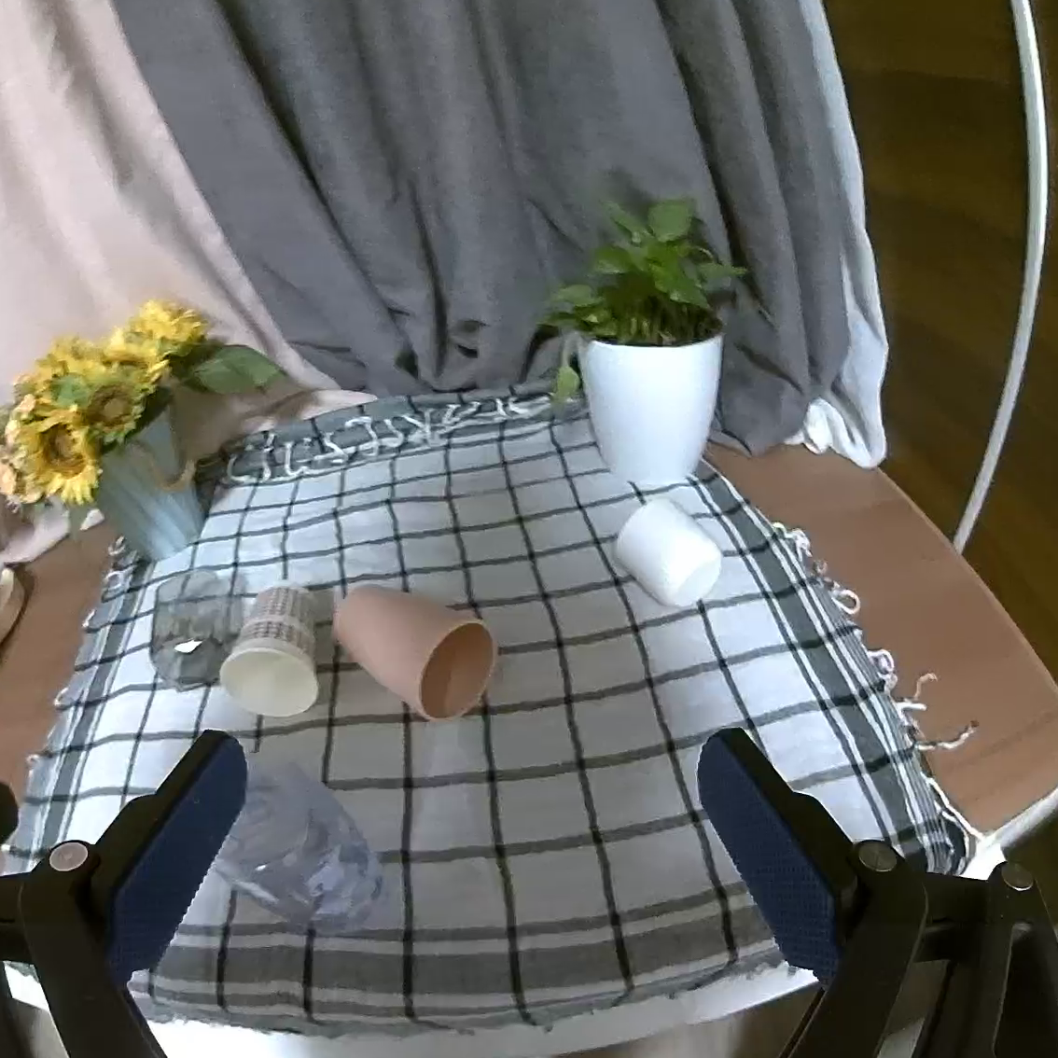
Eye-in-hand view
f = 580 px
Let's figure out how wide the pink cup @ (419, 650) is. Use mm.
68 millimeters
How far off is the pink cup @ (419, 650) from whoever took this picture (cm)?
35.9 centimeters
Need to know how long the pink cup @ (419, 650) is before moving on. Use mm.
122 millimeters
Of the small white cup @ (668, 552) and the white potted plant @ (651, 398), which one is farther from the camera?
the white potted plant
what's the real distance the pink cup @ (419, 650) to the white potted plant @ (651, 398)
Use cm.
31.0 centimeters
